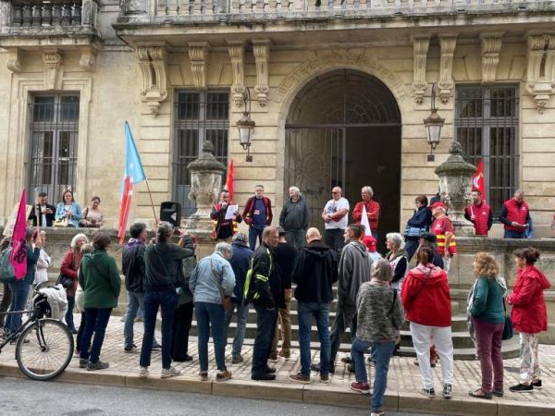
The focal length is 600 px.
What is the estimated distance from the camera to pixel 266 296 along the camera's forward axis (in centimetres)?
707

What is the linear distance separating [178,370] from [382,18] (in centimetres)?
895

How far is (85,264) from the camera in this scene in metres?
7.66

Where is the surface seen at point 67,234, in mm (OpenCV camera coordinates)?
(-4266, 535, 12235)

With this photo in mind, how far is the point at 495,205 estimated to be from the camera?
1386 cm

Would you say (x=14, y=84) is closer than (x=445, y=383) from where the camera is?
No

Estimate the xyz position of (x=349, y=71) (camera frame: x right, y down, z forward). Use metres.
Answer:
(1.78, -3.39, 14.81)

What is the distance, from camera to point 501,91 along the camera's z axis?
1391cm

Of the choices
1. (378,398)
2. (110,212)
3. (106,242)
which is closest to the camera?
(378,398)

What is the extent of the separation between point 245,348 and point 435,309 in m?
3.59

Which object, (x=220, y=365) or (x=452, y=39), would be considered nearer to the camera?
(x=220, y=365)

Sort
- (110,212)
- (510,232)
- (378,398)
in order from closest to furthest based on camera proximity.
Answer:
(378,398) < (510,232) < (110,212)

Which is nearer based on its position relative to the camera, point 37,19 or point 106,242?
point 106,242

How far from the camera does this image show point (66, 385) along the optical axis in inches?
286

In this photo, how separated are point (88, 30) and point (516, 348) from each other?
12.0m

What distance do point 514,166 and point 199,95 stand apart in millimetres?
7841

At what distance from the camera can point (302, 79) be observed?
47.7 feet

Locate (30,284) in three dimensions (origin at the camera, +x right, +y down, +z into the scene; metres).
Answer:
(-3.79, 1.18, 9.30)

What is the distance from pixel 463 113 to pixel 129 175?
25.8ft

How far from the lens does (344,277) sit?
7.42 metres

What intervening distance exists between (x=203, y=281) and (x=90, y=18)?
33.9 feet

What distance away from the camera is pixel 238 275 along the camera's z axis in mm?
8085

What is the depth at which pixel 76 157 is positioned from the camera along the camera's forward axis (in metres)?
15.7
